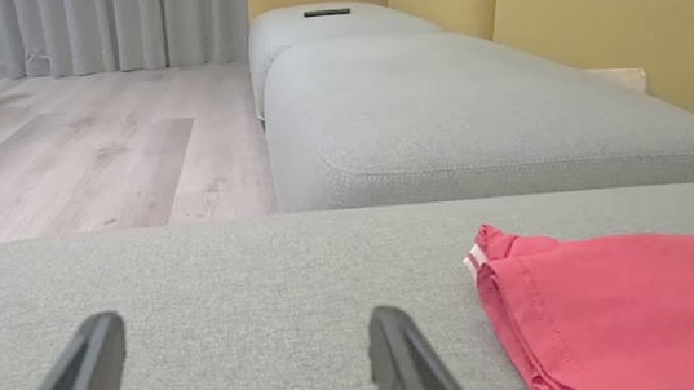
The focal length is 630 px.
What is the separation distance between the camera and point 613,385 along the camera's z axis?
0.270 meters

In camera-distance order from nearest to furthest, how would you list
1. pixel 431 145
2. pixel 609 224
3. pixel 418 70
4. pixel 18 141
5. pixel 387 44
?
pixel 609 224
pixel 431 145
pixel 418 70
pixel 387 44
pixel 18 141

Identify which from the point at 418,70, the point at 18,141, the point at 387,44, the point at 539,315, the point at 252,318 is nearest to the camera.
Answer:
the point at 539,315

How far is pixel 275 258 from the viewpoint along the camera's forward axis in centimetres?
44.2

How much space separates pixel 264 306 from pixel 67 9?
3.780 metres

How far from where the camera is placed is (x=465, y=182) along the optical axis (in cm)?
77.5

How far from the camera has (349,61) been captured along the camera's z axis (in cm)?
129.9

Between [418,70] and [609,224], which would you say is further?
[418,70]

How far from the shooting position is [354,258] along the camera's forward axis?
0.437 m

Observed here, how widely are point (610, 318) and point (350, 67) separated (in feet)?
3.223

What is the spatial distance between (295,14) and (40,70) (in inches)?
84.75

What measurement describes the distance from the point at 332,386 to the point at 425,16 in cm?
220.4

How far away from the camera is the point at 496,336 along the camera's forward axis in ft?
1.099

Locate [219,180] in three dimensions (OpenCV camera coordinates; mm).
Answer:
(-363, -44, 1780)

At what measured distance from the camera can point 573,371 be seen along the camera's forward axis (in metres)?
0.291

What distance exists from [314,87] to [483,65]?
0.303 meters

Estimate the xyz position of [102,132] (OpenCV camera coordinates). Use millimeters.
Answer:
(-930, -246, 2343)

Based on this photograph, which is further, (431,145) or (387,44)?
(387,44)

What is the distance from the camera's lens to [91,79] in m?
3.507

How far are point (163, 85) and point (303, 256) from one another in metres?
3.016

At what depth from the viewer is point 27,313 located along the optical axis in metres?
0.380

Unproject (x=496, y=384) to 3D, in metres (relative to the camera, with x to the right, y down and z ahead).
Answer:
(0.071, 0.091, 0.308)

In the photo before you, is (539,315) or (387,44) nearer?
(539,315)
